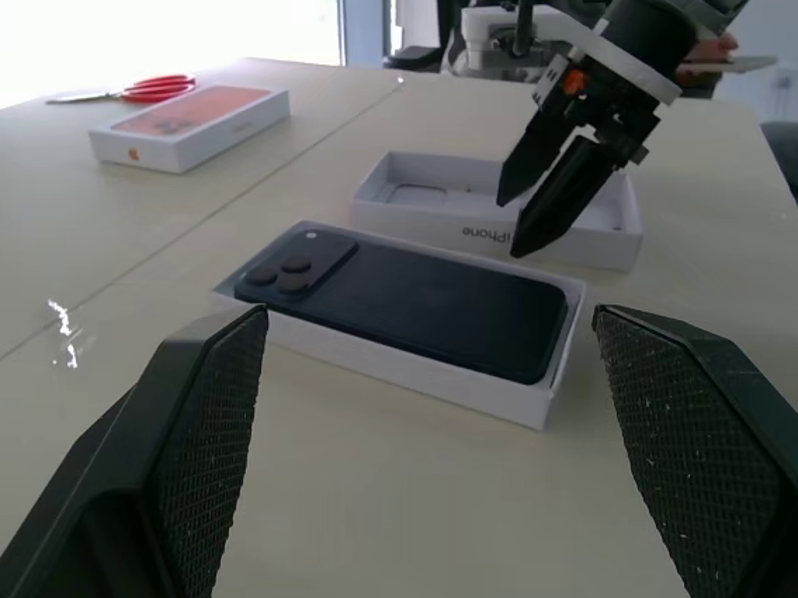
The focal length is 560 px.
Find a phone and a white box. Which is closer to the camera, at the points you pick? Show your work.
Phone: pixel (419, 292), depth ≈ 27.0 cm
White box: pixel (416, 194), depth ≈ 41.1 cm
Compare the depths: 27.0 < 41.1
Closer: phone
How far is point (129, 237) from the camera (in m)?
0.36
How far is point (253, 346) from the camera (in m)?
0.09
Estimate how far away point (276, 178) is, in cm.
44.3
